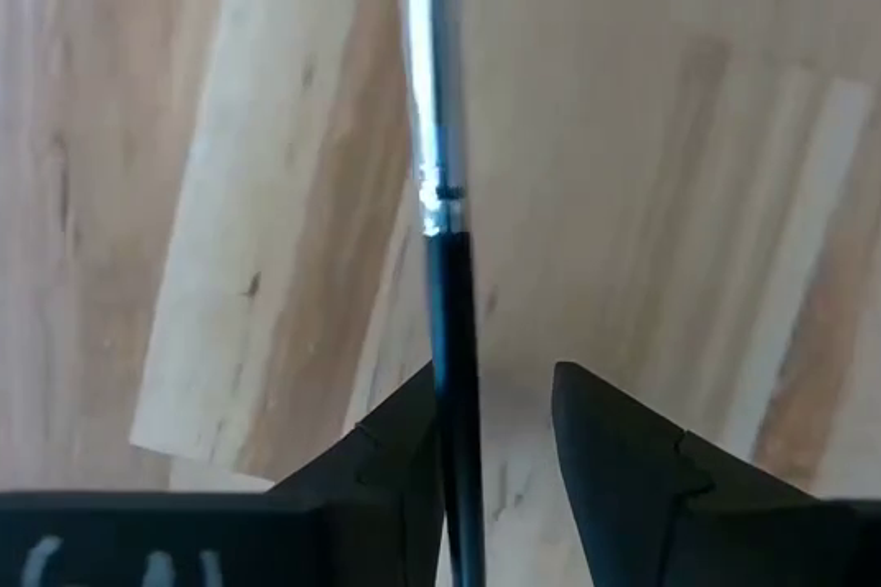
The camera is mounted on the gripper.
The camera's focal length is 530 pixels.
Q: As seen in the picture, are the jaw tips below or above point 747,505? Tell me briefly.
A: In the picture, the jaw tips are above point 747,505.
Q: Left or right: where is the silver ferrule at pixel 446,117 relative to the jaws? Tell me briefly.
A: Left!
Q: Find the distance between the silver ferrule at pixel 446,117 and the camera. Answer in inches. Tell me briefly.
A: Approximately 4.2 inches.
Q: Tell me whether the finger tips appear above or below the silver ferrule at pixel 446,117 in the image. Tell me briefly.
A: The finger tips appear below the silver ferrule at pixel 446,117 in the image.
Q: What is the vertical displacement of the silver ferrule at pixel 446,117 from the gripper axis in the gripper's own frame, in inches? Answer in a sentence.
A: Move 2.1 inches up.
